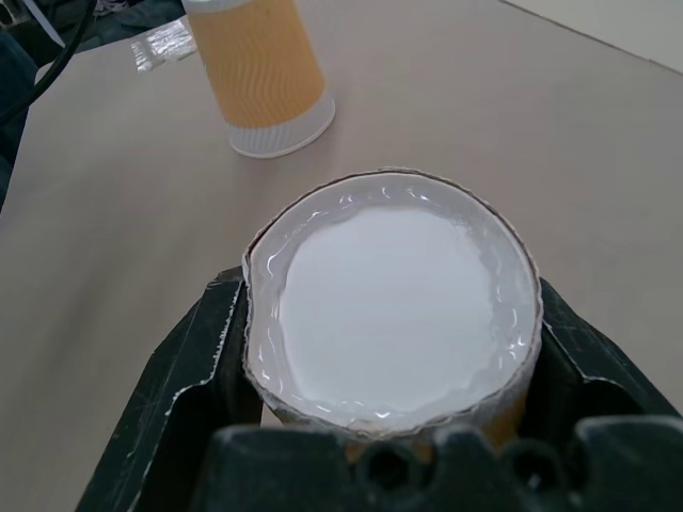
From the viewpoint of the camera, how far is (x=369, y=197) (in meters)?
0.08

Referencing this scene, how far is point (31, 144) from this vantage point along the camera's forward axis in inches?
13.70

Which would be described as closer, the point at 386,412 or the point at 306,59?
the point at 386,412

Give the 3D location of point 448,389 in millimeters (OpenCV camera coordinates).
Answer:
(16, 20, 62)

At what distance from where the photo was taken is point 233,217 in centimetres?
22.9

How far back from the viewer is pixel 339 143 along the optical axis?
25.2cm

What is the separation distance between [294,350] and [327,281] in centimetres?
1.4

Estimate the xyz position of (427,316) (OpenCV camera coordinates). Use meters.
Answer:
(0.015, 0.010, 0.069)

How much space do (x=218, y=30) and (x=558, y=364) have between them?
22.2 cm

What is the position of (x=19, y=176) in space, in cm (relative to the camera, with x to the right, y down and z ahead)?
(-24.1, -6.0, 31.7)

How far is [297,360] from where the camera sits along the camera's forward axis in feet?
0.22

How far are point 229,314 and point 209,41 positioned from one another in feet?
0.66

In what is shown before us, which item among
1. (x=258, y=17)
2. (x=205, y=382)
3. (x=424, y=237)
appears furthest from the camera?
(x=258, y=17)

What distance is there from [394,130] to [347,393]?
20.9 cm

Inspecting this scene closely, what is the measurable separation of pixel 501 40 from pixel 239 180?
8.14 inches

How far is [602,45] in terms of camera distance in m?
0.26

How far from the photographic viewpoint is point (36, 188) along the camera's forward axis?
0.30m

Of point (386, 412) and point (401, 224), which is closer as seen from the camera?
point (386, 412)

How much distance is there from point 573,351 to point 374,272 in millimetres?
34

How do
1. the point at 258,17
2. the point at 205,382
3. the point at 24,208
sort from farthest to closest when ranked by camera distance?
the point at 24,208, the point at 258,17, the point at 205,382

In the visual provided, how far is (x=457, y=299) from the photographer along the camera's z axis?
7.0 cm

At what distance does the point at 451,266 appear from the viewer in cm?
7.4

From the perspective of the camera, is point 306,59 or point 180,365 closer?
point 180,365
